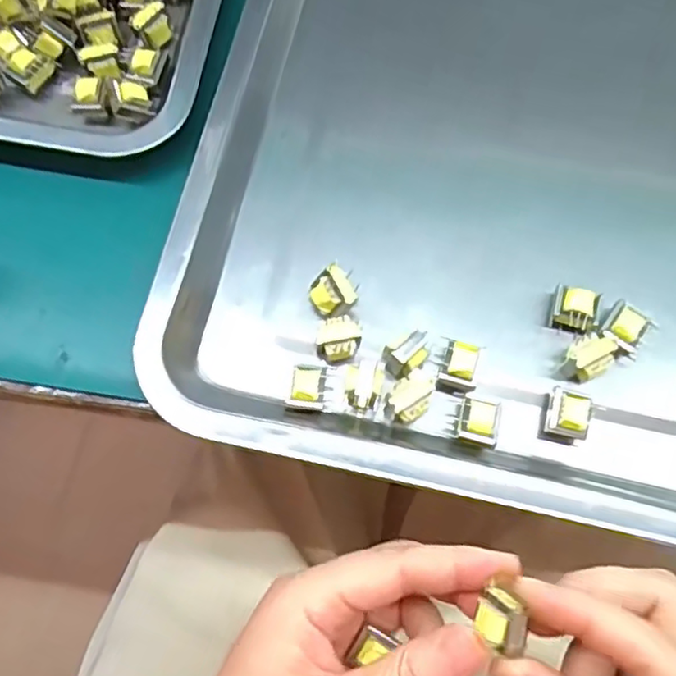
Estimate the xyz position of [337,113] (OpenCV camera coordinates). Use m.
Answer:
(0.000, -0.117, 0.331)

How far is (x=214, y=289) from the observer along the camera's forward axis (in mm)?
292

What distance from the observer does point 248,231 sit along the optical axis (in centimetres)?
30.2

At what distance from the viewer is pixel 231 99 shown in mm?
310

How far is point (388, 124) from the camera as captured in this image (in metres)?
0.335

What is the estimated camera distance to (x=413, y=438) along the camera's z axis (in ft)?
0.917

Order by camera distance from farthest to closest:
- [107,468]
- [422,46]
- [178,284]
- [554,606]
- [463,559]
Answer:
[107,468] > [422,46] > [178,284] > [463,559] > [554,606]

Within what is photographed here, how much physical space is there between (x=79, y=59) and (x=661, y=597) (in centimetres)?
34.0

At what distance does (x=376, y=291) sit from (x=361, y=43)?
0.142 metres

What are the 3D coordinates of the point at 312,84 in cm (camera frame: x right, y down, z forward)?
(-1.3, -13.2, 33.0)

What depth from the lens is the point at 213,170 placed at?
0.298 metres

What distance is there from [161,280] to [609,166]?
230mm

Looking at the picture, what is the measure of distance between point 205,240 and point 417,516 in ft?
1.164

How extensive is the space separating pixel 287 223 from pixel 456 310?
9.2 centimetres

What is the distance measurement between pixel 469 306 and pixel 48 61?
0.791 ft

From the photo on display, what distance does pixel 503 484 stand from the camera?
0.255 meters

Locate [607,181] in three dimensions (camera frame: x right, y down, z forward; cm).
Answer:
(13.7, -7.9, 32.4)

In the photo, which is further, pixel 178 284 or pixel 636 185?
pixel 636 185

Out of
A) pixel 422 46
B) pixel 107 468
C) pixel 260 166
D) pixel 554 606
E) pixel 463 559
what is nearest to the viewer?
pixel 554 606

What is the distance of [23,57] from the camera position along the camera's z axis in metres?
0.315

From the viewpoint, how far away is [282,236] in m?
0.307

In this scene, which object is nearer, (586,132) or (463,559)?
(463,559)
